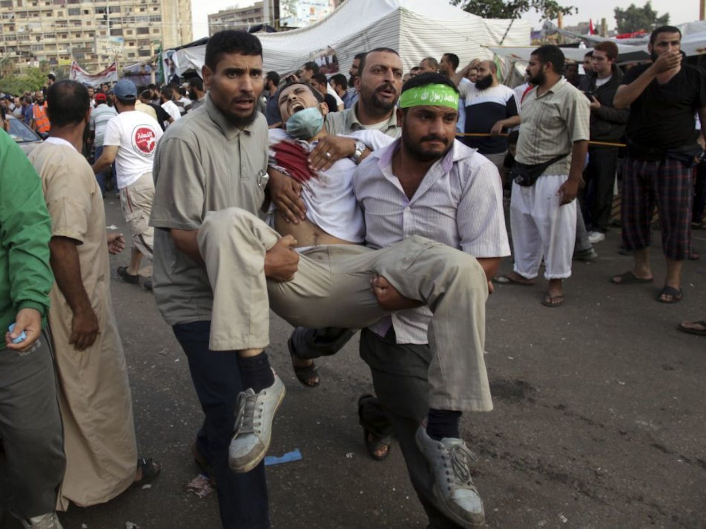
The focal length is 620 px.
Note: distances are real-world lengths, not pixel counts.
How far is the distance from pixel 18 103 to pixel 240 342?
3263 cm

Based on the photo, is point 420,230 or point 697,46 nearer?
point 420,230

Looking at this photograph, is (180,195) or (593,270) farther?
(593,270)

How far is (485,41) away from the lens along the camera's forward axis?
48.6ft

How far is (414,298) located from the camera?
2.59 metres

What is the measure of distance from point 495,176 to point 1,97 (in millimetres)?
34323

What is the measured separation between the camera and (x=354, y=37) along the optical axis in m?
14.3

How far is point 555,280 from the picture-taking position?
234 inches

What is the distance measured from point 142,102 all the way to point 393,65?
325 inches

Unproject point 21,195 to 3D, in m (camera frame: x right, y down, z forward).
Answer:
(-1.27, -0.27, 2.38)

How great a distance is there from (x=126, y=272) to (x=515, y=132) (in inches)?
207

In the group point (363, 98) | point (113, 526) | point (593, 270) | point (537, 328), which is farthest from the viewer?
point (593, 270)

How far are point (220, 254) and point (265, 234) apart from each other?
22cm

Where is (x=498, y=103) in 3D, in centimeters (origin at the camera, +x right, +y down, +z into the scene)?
(189, -211, 817)

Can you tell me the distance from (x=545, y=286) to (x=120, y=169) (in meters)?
4.50

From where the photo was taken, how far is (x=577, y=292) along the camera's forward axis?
626 cm

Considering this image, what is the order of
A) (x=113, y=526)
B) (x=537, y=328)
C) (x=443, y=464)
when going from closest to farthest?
(x=443, y=464) → (x=113, y=526) → (x=537, y=328)

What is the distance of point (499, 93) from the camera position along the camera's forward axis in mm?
8222

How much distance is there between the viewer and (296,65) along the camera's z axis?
16122mm

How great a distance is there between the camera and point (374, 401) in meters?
3.42

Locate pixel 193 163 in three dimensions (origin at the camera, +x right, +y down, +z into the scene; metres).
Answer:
(-0.66, -0.42, 2.60)

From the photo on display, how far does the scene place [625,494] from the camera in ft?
10.1
